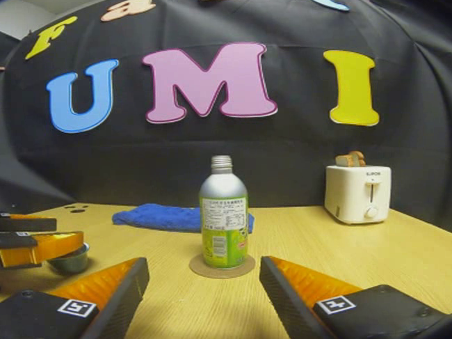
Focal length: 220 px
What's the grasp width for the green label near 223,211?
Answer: 5.9 cm
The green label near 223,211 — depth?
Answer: 26.1 cm
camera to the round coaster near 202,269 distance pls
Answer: 28.9 cm
